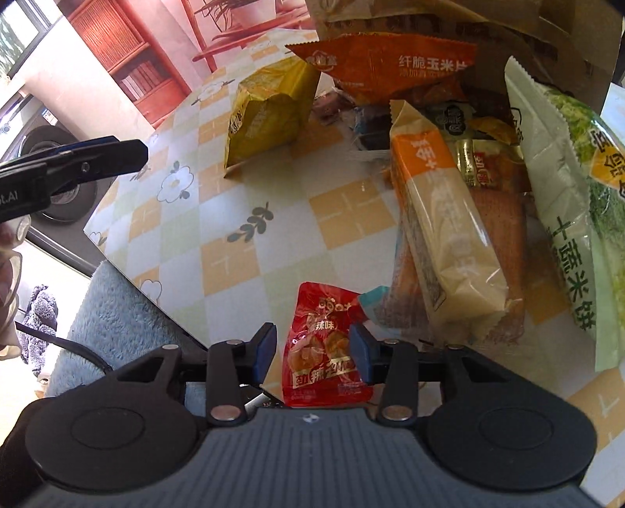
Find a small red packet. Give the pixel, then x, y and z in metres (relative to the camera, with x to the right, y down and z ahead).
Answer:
(324, 348), at (0.006, 0.041, 0.126)

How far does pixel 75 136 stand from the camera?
1.004m

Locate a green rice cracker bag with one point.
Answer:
(574,195)

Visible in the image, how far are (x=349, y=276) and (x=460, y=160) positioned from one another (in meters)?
0.116

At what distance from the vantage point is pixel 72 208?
3.053ft

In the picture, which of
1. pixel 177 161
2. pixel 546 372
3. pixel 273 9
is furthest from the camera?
pixel 273 9

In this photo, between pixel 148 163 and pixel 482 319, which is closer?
pixel 482 319

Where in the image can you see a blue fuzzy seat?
(117, 313)

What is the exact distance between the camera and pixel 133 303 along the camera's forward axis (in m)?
0.264

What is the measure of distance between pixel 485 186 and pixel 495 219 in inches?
1.83

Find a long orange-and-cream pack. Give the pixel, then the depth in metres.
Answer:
(441,207), 0.113 metres

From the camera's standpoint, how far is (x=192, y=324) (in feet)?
0.743

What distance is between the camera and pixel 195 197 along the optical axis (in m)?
0.301

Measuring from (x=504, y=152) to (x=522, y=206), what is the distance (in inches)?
2.03

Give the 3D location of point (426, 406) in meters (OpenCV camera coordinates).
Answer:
(0.069, 0.089, 0.147)

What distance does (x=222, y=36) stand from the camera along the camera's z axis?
2.311ft

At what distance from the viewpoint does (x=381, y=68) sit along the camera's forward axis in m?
0.172

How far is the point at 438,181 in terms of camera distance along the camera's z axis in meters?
0.119

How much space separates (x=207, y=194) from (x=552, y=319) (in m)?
0.332

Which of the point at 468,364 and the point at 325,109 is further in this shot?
the point at 325,109

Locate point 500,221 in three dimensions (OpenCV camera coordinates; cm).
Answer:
(10.8, -2.0, 13.9)
